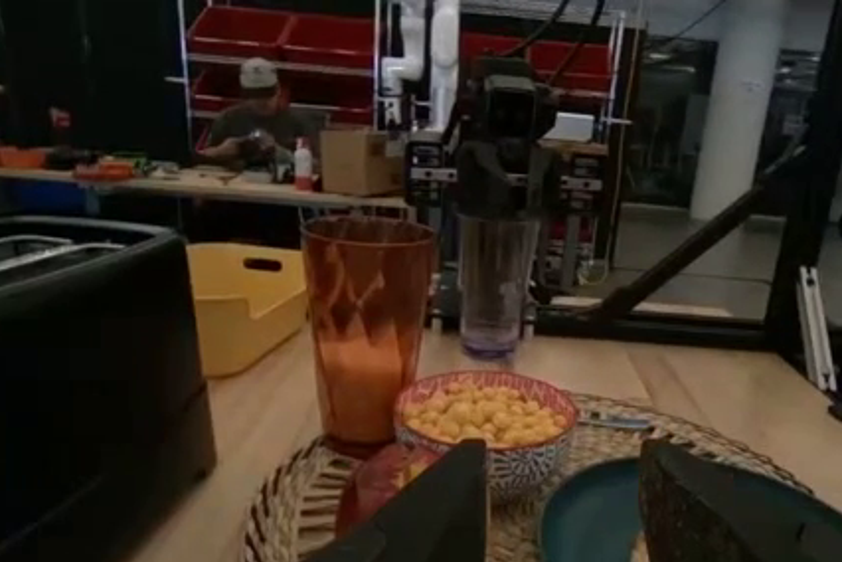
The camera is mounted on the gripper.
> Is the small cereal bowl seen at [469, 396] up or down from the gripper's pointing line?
Shift down.
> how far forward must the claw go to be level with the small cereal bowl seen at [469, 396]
Looks like 31.1 centimetres.
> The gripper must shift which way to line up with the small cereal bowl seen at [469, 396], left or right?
Left, judging by the image.
